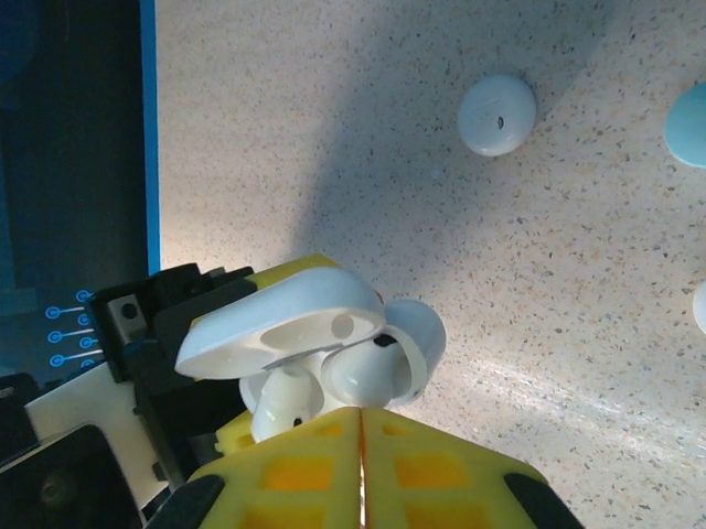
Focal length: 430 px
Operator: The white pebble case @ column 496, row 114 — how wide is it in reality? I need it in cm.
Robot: 4.8 cm
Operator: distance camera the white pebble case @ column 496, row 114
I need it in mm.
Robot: 264 mm
